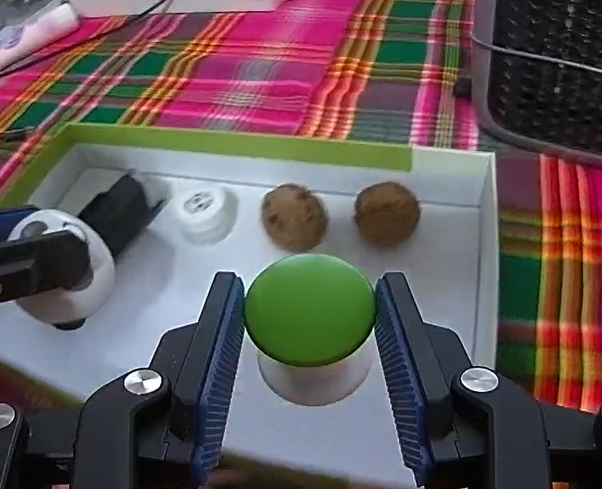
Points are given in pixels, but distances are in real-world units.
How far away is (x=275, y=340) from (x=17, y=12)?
2.005 feet

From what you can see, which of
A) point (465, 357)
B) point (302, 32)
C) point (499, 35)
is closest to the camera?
point (465, 357)

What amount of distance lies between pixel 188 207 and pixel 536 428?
0.639ft

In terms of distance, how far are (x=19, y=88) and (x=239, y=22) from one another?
8.39 inches

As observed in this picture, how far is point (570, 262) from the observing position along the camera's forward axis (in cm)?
20.4

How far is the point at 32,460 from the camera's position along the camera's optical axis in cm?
7.0

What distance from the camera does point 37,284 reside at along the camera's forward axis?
5.65 inches

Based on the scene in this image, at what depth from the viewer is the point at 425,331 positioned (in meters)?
0.099

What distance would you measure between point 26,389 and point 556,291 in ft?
0.793

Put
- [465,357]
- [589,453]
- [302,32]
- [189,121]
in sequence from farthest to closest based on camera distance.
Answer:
1. [302,32]
2. [189,121]
3. [465,357]
4. [589,453]

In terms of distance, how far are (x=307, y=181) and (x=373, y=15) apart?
21.7 cm

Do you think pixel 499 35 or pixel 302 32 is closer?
pixel 499 35

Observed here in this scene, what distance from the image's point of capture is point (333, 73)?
32.5cm

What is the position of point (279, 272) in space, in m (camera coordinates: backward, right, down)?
(-0.128, -0.005, 0.007)

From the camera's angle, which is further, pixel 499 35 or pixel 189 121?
pixel 189 121

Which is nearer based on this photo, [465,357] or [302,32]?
[465,357]

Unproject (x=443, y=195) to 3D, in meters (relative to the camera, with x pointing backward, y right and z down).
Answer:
(-0.231, 0.069, -0.022)

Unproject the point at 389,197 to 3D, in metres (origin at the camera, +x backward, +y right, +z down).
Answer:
(-0.214, 0.039, -0.020)

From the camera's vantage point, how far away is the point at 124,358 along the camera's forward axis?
0.672 feet

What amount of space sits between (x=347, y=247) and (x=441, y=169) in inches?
2.24

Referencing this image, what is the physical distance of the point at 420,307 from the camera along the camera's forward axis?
0.203 m

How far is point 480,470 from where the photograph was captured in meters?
0.069

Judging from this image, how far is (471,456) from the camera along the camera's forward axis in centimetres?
7.2
